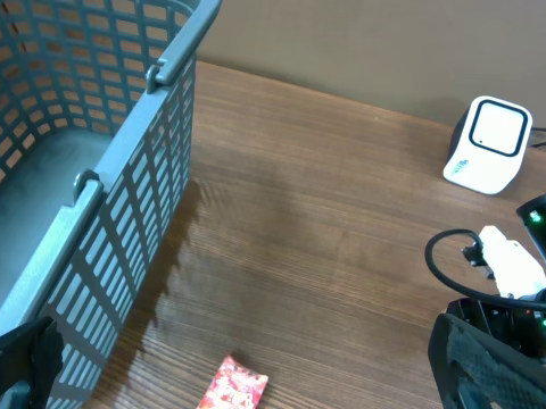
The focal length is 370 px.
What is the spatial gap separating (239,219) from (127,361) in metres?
0.226

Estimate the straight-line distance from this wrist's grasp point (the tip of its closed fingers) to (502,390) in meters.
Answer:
0.056

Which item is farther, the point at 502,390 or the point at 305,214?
the point at 305,214

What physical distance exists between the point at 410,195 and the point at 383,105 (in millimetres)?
212

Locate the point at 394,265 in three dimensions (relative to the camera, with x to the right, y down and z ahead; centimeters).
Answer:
(16.1, 8.2, 50.6)

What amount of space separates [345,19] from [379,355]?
19.58 inches

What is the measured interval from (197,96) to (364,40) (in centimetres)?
29.8

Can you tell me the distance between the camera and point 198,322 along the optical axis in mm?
432

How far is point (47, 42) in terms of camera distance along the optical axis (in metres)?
0.422

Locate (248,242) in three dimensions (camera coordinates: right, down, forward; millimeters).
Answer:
(-34, 52, 499)

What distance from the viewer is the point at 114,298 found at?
0.315 metres

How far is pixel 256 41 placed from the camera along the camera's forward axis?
2.181 ft

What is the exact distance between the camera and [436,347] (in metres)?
0.096

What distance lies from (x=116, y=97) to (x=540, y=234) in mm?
483

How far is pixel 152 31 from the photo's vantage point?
40.3 cm

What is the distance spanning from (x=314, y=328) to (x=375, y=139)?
34.8cm

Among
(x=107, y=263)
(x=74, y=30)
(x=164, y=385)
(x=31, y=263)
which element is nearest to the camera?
(x=31, y=263)

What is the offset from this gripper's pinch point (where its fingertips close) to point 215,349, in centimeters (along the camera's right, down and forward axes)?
(-5.8, 13.2, 32.2)

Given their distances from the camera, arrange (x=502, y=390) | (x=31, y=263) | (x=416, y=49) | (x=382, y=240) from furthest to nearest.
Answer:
(x=416, y=49) → (x=382, y=240) → (x=31, y=263) → (x=502, y=390)

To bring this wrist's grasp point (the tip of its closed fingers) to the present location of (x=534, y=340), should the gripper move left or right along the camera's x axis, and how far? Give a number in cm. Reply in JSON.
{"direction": "right", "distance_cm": 23.8}

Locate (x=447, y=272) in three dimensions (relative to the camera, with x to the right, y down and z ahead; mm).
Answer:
(234, 91, 511)

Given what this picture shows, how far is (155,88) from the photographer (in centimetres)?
24.7

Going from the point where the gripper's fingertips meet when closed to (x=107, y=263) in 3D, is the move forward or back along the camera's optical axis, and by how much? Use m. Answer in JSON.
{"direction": "forward", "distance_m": 0.178}

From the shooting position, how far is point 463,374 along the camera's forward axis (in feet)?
0.276

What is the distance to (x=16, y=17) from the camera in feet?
1.306

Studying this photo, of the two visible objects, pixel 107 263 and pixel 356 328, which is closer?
pixel 107 263
